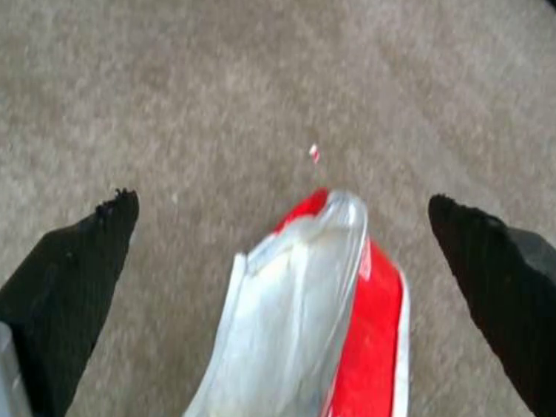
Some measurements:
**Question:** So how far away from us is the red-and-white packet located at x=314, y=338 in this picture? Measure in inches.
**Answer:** 5.5 in

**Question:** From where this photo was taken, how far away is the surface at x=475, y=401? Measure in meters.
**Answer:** 0.212 m

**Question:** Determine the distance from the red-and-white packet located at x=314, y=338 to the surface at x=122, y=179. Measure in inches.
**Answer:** 4.9 in

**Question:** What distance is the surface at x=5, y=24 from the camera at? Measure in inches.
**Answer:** 8.2 in

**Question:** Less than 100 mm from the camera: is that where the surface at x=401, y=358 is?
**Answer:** no

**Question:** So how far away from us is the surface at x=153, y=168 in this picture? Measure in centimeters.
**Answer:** 20.2 cm

